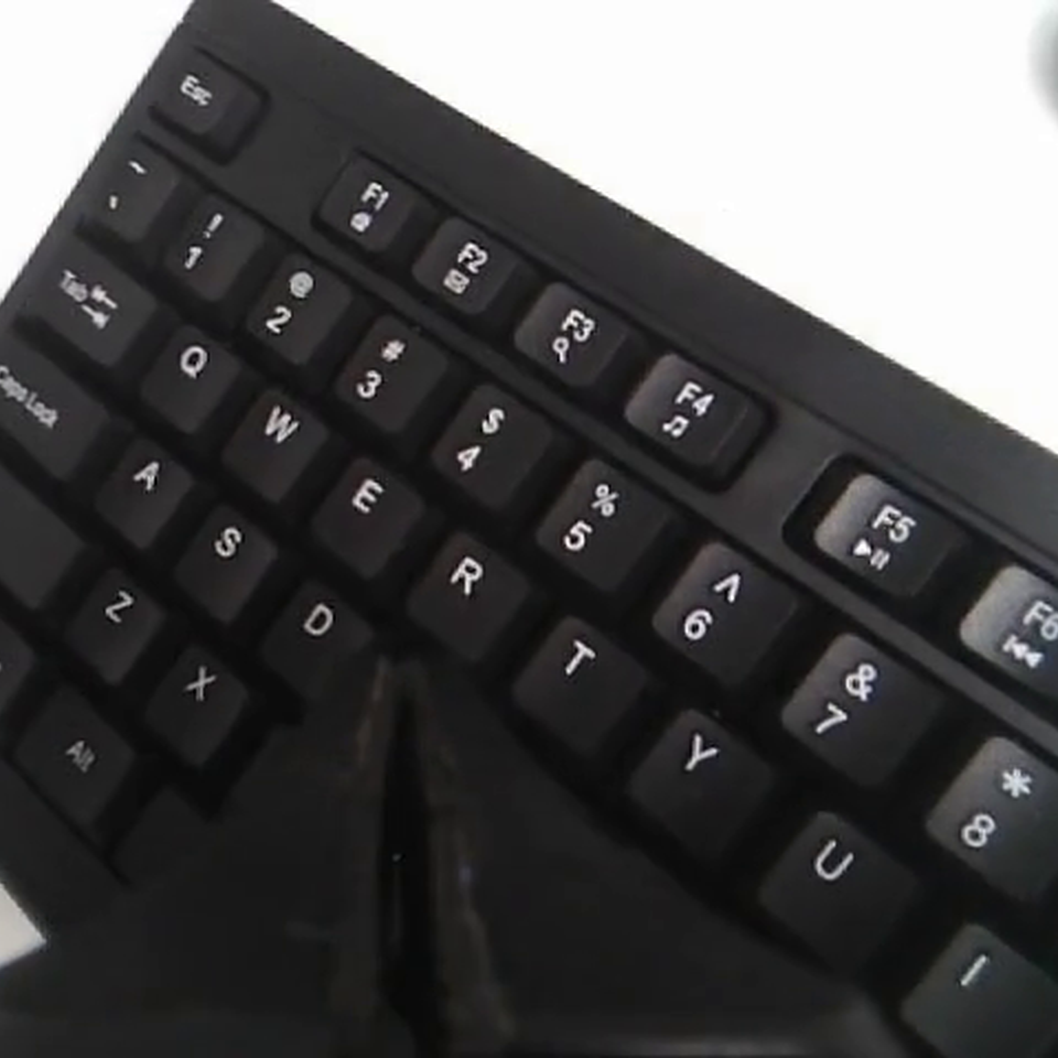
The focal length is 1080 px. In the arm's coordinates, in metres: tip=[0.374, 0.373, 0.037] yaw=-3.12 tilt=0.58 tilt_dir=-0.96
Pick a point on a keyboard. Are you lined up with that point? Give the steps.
Keyboard: pixel (331, 380)
Spot straight below the gripper: (471, 755)
Gap right in the picture ≈ -0.024 m
Gap up in the picture ≈ 0.055 m
Picture right, in the arm's axes = (cos(yaw), sin(yaw)) = (cos(-3.12), sin(-3.12)) = (-1.000, -0.022)
Picture up, in the arm's axes = (-sin(yaw), cos(yaw)) = (0.022, -1.000)
Move = gap right × picture right + gap up × picture up = -0.024 × (-1.000, -0.022) + 0.055 × (0.022, -1.000) = (0.025, -0.054) m
Target = tip + move = (0.374, 0.373) + (0.025, -0.054) = (0.399, 0.319) m
Length of the move = √(0.025² + (-0.054)²) = 0.060 m
Lined up (within 0.02 m)? 0.060 ≥ 0.02, so no
